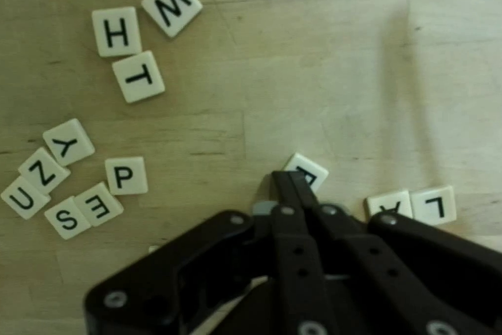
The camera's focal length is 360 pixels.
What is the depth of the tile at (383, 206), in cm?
17.2
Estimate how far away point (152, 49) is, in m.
0.159
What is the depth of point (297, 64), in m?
0.157
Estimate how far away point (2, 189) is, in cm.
18.8
